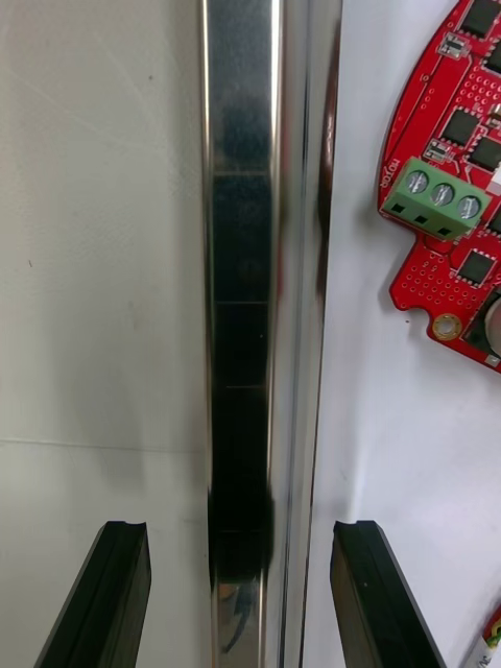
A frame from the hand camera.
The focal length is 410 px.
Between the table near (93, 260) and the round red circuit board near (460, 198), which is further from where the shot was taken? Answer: The table
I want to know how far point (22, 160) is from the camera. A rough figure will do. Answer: 9 centimetres
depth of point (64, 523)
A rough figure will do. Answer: 12 centimetres
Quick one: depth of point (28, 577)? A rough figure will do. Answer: 13 centimetres
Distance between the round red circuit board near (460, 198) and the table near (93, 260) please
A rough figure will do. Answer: 8 centimetres
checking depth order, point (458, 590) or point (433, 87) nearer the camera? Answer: Point (433, 87)
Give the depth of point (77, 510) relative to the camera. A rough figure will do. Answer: 12 centimetres
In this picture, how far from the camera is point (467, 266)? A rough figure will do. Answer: 9 centimetres
